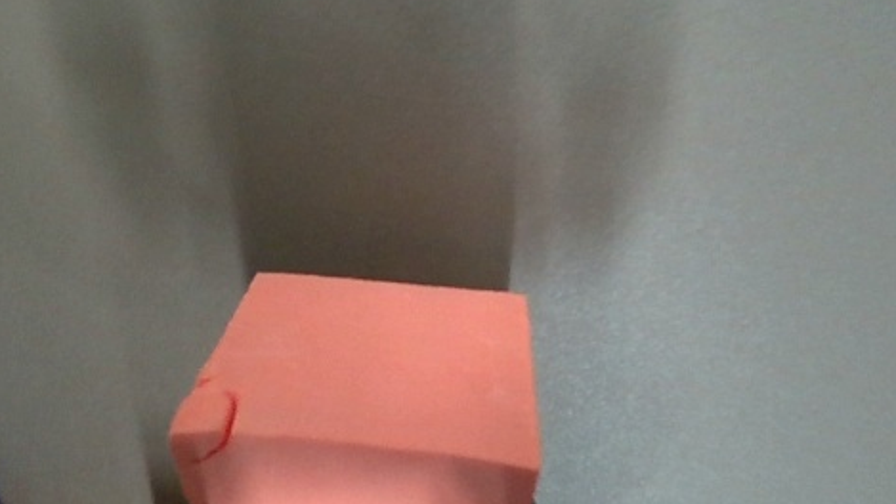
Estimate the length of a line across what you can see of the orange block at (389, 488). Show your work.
Physical size ≈ 5.9 cm
Endpoints: (178, 470), (532, 501)
Apparent size = √((532 - 178)² + (501 - 470)²) = 355 px
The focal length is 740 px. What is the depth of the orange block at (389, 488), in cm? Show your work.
Depth = focal length × physical size / apparent size = 740 × 5.9 / 355 = 12.3 cm
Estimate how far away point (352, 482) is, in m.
0.120
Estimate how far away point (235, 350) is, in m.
0.139
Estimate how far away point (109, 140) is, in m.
0.189
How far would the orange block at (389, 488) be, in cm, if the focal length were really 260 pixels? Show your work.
Depth = focal length × physical size / apparent size = 260 × 5.9 / 355 = 4.3 cm
